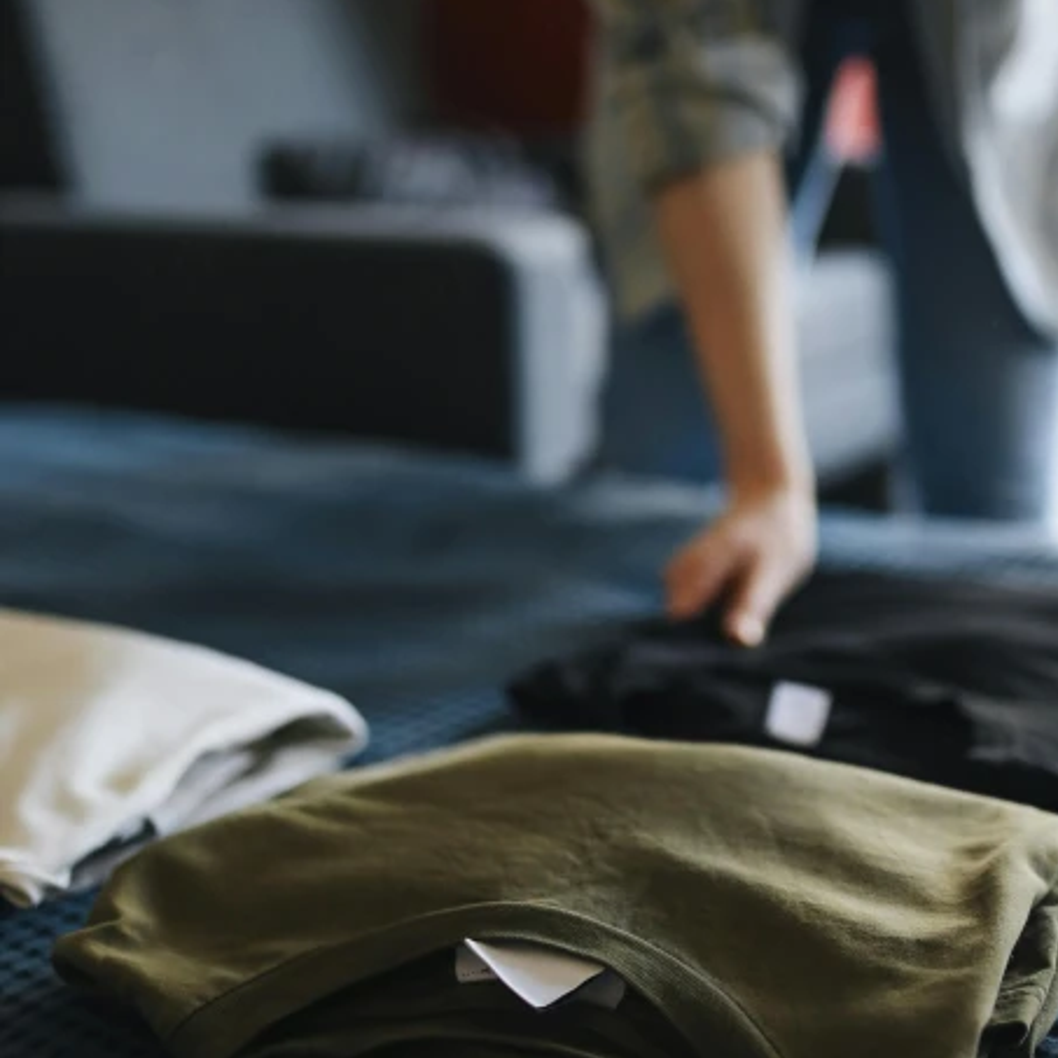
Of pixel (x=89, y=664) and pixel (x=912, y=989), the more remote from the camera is pixel (x=89, y=664).
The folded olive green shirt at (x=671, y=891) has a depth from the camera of 85.9 centimetres.
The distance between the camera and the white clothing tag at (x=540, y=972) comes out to 83.8 centimetres.
